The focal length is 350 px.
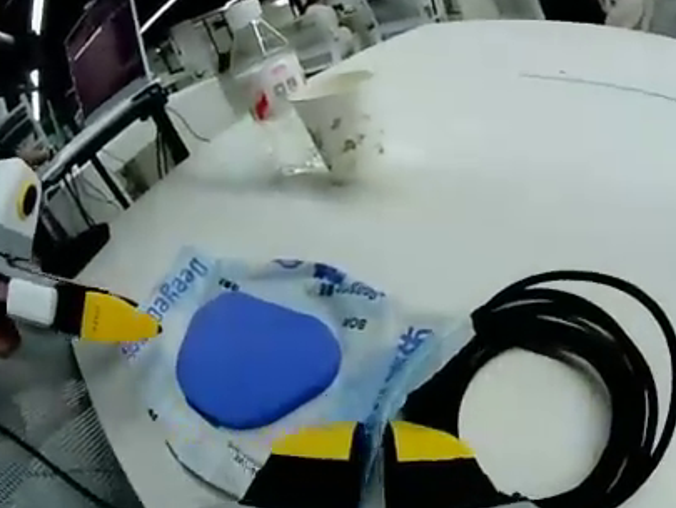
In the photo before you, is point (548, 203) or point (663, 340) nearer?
point (663, 340)

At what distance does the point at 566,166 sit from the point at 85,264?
1.846 feet

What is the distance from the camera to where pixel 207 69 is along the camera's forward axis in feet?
15.770

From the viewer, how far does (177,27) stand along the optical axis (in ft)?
13.966

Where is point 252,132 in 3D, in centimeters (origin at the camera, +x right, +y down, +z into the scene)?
(-13.5, -18.9, 51.8)

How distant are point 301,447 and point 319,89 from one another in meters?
0.277

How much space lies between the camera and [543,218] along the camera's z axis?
0.191 metres

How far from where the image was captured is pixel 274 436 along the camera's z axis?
0.134 metres

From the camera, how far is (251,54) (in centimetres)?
26.3

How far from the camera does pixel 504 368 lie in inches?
5.33

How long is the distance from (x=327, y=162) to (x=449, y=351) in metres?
0.199

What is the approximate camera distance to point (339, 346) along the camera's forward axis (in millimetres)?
161

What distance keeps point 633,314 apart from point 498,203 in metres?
0.117

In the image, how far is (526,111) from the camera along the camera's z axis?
0.993 feet

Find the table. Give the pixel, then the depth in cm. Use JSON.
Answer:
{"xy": [620, 144], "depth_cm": 21.8}

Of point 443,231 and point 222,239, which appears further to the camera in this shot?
point 222,239

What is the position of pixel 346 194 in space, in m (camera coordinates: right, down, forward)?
(0.007, -0.048, 0.283)

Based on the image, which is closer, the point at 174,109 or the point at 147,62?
the point at 147,62

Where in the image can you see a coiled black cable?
(570,395)
